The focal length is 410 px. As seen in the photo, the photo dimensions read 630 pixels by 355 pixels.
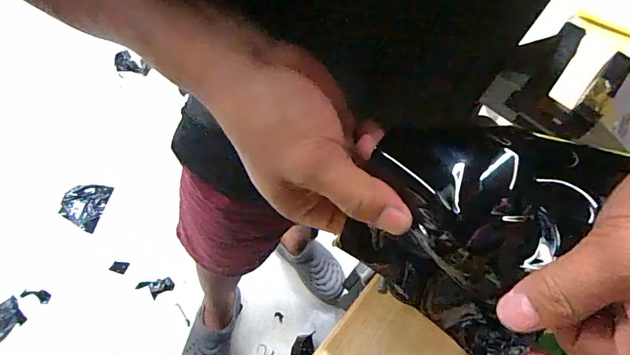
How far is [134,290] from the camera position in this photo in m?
1.143

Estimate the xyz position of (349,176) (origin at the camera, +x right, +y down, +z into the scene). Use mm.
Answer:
(16, -1, 199)

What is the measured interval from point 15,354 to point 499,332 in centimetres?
129.4

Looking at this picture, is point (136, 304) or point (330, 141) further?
point (136, 304)

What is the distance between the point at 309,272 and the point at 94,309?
23.41 inches

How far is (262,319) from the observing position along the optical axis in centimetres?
112.4

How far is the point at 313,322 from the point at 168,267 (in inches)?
18.00

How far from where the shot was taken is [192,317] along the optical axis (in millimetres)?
1147

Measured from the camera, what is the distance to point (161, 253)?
122.4cm

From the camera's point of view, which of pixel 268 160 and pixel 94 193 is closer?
pixel 268 160

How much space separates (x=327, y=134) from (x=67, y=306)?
122.5cm

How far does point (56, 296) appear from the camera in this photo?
1139mm

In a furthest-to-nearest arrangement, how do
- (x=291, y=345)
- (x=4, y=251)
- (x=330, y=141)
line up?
1. (x=4, y=251)
2. (x=291, y=345)
3. (x=330, y=141)

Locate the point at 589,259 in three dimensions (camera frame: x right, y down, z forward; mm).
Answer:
(99, 30, 151)

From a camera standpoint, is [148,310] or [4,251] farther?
[4,251]

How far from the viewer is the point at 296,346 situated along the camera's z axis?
109.8 cm

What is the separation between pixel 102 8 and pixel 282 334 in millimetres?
1017

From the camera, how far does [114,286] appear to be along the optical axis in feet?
3.757

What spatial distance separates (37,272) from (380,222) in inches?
50.49

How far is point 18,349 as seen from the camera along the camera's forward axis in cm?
107.7

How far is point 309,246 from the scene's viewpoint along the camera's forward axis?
1.154 m

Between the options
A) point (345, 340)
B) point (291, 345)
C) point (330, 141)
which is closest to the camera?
point (330, 141)

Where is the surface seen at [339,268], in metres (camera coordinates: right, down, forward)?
(0.068, 0.252, 1.148)
